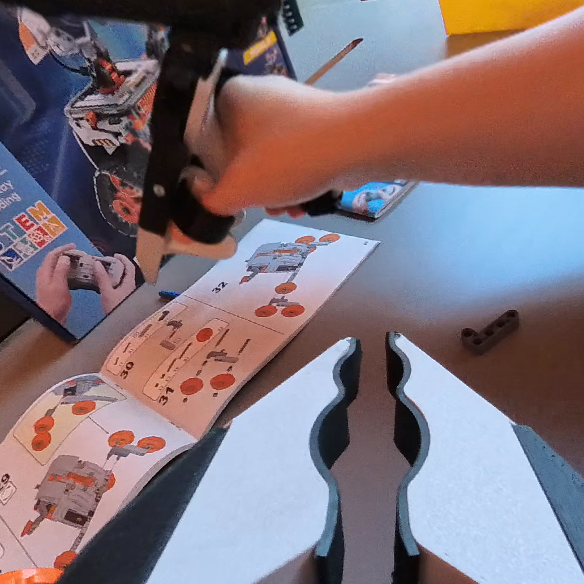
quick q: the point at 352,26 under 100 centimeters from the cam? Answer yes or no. Yes.
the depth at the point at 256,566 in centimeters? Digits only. 6.3
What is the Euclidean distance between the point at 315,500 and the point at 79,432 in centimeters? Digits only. 25.4
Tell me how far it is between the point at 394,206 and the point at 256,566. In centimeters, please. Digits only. 33.1
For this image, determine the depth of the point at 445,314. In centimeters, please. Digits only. 26.0
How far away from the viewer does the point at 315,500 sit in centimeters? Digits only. 7.4
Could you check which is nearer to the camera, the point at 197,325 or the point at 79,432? point at 79,432
